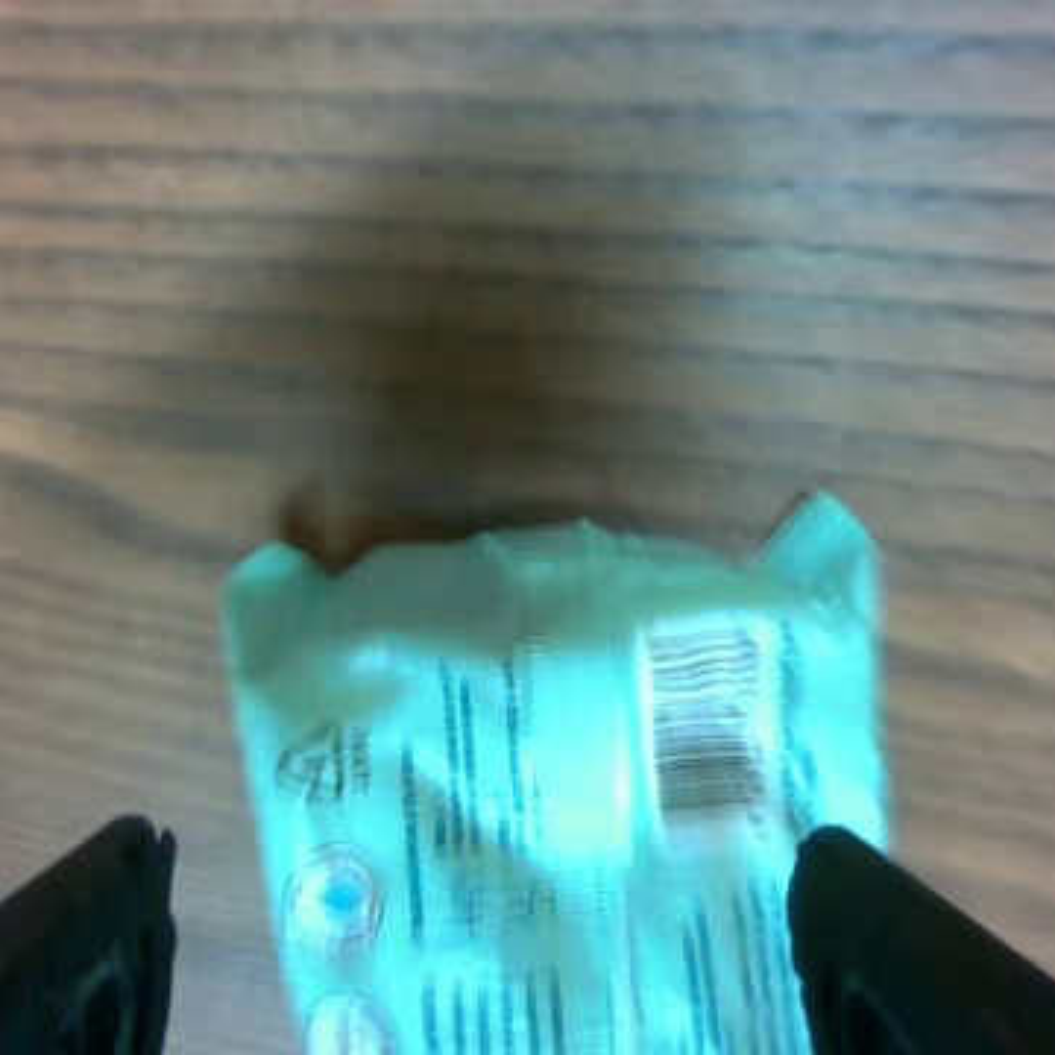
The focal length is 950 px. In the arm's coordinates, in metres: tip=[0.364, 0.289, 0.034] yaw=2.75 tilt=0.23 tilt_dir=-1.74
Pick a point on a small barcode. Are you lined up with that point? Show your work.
Small barcode: pixel (704, 678)
Spot straight below the gripper: (512, 783)
Gap right in the image ≈ 0.023 m
Gap up in the image ≈ 0.012 m
Image right, in the arm's axes = (cos(yaw), sin(yaw)) = (cos(2.75), sin(2.75)) = (-0.924, 0.382)
Image up, in the arm's axes = (-sin(yaw), cos(yaw)) = (-0.382, -0.924)
Move = gap right × image right + gap up × image up = 0.023 × (-0.924, 0.382) + 0.012 × (-0.382, -0.924) = (-0.026, -0.002) m
Target = tip + move = (0.364, 0.289) + (-0.026, -0.002) = (0.338, 0.287) m
Length of the move = √((-0.026)² + (-0.002)²) = 0.026 m
Lined up (within 0.02 m)? 0.026 ≥ 0.02, so no
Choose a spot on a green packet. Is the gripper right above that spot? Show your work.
Green packet: pixel (561, 731)
Spot straight below the gripper: (512, 783)
Gap right in the image ≈ 0.005 m
Gap up in the image ≈ 0.006 m
Image right, in the arm's axes = (cos(yaw), sin(yaw)) = (cos(2.75), sin(2.75)) = (-0.924, 0.382)
Image up, in the arm's axes = (-sin(yaw), cos(yaw)) = (-0.382, -0.924)
Move = gap right × image right + gap up × image up = 0.005 × (-0.924, 0.382) + 0.006 × (-0.382, -0.924) = (-0.007, -0.004) m
Target = tip + move = (0.364, 0.289) + (-0.007, -0.004) = (0.357, 0.285) m
Length of the move = √((-0.007)² + (-0.004)²) = 0.008 m
Lined up (within 0.02 m)? 0.008 < 0.02, so yes
